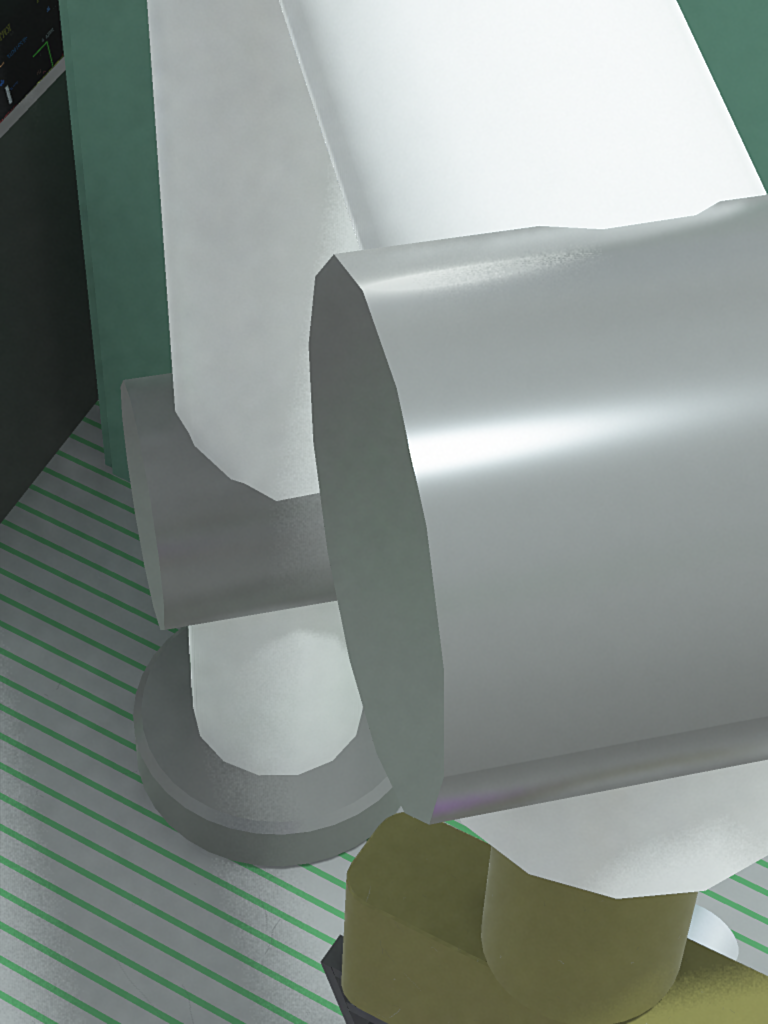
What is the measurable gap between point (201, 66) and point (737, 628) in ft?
1.199

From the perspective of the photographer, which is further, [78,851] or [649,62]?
[78,851]

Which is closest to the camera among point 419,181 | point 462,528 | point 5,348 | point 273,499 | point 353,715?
point 462,528

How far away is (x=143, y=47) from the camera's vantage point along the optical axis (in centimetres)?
83.9

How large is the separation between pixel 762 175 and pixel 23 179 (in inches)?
14.72

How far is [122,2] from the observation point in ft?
2.715

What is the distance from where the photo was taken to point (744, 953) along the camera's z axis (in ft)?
2.946

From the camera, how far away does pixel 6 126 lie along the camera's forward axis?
909mm

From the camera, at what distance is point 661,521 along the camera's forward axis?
0.318m

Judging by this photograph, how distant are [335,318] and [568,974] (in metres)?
0.162

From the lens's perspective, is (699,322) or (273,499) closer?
(699,322)

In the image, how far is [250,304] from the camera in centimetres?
69.8

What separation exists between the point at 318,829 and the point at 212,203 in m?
0.332

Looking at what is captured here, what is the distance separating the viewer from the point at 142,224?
917 millimetres

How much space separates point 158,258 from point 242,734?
0.221 m

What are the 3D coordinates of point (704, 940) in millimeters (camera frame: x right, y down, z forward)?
(97, 130, 616)

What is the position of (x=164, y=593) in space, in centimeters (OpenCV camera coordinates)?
(-8.4, 3.1, 77.2)

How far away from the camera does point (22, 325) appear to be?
3.241ft

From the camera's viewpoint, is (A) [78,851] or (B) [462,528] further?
(A) [78,851]

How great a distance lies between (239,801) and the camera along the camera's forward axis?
899 mm

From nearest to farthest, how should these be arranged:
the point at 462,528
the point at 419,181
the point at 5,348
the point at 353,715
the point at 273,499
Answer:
1. the point at 462,528
2. the point at 419,181
3. the point at 273,499
4. the point at 353,715
5. the point at 5,348

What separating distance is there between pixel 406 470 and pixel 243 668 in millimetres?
541

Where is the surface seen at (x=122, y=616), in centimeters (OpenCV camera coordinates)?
(-13.0, 5.2, 100.7)
